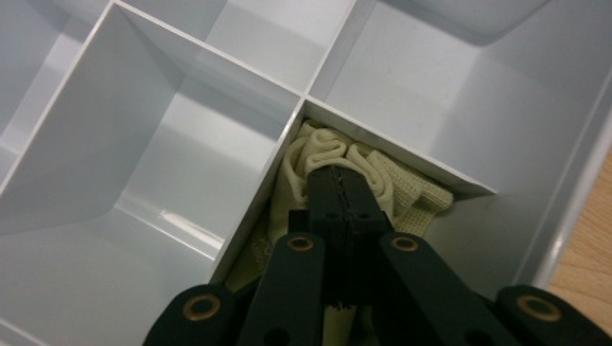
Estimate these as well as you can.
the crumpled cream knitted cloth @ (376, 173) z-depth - 9.1 centimetres.
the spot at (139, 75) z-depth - 11.2 centimetres.
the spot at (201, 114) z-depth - 14.0 centimetres.
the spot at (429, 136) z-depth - 13.9 centimetres.
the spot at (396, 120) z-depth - 14.0 centimetres.
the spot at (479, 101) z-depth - 12.6 centimetres.
